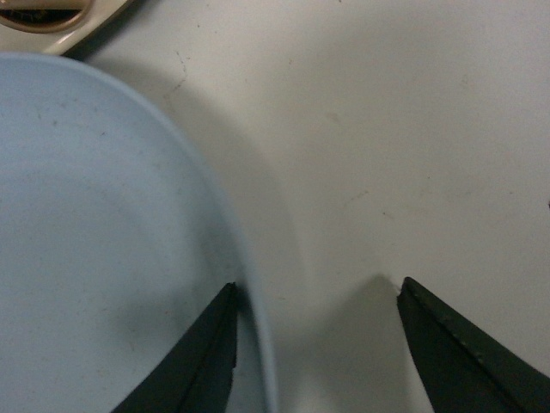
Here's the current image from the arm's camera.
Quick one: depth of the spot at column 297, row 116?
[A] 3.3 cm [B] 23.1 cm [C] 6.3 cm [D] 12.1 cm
D
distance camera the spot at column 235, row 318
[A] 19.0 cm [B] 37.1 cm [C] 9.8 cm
C
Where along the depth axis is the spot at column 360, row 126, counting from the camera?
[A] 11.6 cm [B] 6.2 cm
A
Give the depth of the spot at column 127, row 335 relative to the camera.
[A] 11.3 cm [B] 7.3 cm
A
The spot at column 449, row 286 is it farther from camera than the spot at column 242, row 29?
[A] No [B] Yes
A
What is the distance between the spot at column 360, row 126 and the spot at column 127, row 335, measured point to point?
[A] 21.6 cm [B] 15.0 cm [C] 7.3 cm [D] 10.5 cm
D
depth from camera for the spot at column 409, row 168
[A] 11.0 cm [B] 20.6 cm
A
